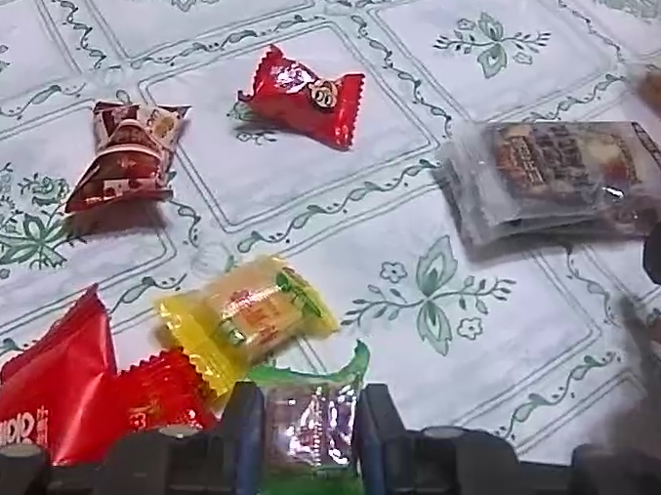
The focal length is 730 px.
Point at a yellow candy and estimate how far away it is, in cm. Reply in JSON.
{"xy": [245, 309], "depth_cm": 19.2}
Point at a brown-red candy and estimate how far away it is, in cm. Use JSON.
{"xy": [129, 150], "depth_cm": 21.9}
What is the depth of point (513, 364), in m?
0.203
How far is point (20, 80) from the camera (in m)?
0.257
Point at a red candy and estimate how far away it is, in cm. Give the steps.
Location: (304, 92)
Edge pixels: (251, 82), (358, 114)
Span in pixels = sqrt((358 - 251)^2 + (114 - 82)^2) = 112 px
Actual span: about 3.8 cm
Distance = focal length * actual span / span in pixels = 730 * 3.8 / 112 = 24.8 cm
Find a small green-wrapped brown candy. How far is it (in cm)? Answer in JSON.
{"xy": [309, 431], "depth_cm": 13.5}
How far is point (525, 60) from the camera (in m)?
0.287
